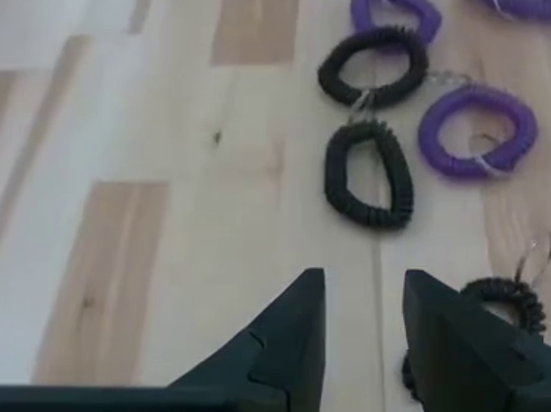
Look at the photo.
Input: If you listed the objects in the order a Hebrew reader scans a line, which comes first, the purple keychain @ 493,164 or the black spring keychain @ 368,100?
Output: the purple keychain
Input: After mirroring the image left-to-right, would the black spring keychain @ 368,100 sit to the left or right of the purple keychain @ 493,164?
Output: right
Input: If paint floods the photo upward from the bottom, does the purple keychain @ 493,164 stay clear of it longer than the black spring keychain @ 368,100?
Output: no
